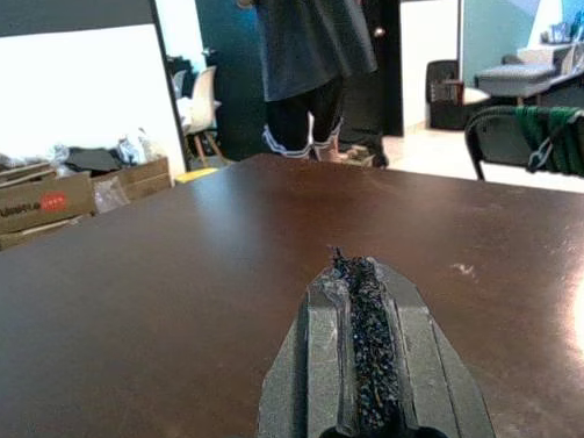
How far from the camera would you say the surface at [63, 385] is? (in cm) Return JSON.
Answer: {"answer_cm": 38.3}
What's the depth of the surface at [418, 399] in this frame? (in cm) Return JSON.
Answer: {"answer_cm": 7.0}
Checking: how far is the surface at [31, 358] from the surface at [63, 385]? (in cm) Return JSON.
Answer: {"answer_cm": 6.3}
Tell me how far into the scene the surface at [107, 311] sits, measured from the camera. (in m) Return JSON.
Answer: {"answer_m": 0.483}
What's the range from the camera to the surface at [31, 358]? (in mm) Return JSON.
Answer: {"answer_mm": 424}
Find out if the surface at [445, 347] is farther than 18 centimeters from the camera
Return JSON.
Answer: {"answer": false}
